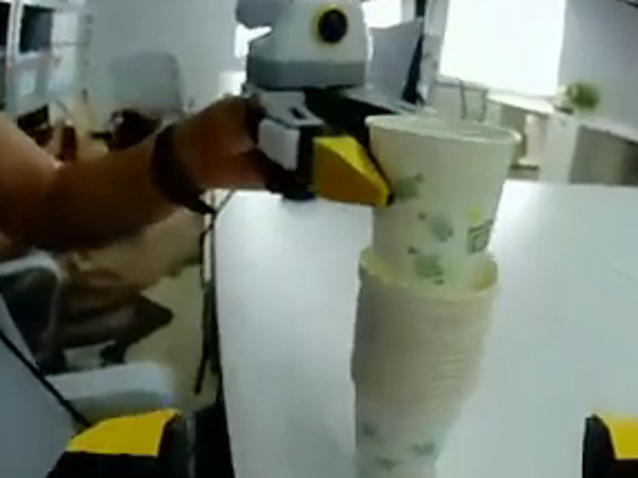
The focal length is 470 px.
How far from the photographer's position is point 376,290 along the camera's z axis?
0.21m

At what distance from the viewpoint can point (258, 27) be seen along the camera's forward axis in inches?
11.15

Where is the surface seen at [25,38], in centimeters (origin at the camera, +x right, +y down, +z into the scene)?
(-224.1, -141.0, 277.8)

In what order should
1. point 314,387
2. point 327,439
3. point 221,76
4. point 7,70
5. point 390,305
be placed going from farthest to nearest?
point 221,76, point 7,70, point 314,387, point 327,439, point 390,305

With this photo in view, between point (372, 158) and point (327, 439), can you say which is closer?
point (372, 158)

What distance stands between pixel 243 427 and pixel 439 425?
14.5cm

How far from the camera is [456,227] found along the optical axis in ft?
0.64

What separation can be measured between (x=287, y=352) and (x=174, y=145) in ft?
0.65

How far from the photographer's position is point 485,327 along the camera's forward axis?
0.706 feet

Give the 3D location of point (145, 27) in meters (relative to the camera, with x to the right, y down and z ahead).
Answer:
(-1.920, -2.203, 4.451)

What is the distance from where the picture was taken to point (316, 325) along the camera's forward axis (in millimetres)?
450

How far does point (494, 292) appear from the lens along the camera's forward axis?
20.7 centimetres

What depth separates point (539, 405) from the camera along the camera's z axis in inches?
13.45

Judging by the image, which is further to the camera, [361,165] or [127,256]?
[127,256]

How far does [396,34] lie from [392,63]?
8.2 centimetres

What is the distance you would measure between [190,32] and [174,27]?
18.3cm

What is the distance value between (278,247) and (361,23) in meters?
0.38

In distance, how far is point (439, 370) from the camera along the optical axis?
0.21 metres

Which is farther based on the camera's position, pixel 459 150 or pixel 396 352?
pixel 396 352

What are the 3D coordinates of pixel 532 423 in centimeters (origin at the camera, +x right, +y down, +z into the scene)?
(16.2, 14.8, 32.2)

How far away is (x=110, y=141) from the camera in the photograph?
2386mm

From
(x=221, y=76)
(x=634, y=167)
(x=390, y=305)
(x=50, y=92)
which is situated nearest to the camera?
(x=390, y=305)

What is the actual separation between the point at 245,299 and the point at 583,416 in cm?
34.3
